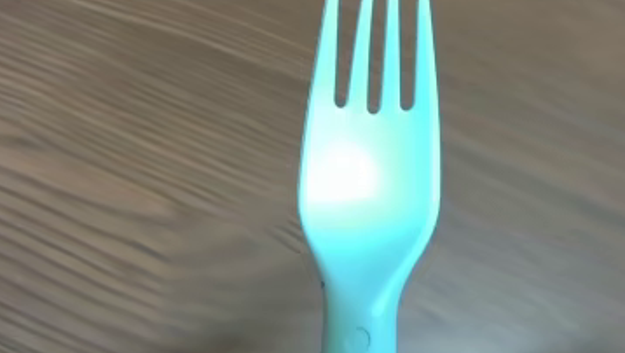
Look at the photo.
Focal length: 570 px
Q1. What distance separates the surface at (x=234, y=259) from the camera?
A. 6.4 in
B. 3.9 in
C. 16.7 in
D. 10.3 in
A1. D.

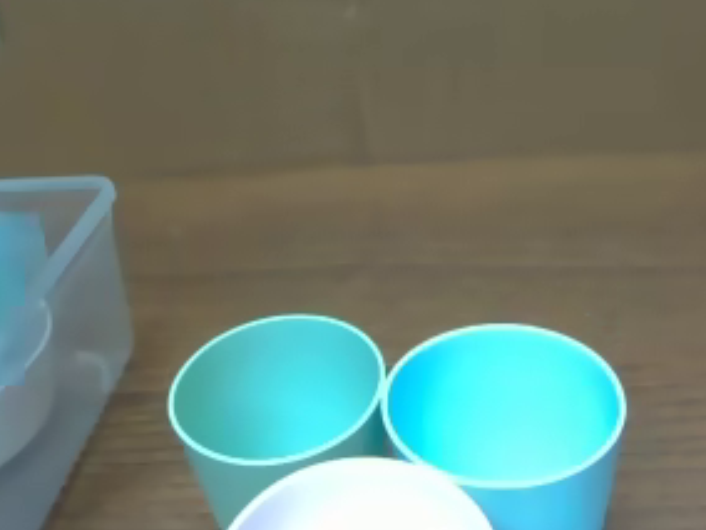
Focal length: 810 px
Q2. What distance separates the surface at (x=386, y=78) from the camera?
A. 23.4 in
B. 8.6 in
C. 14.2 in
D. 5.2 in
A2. A.

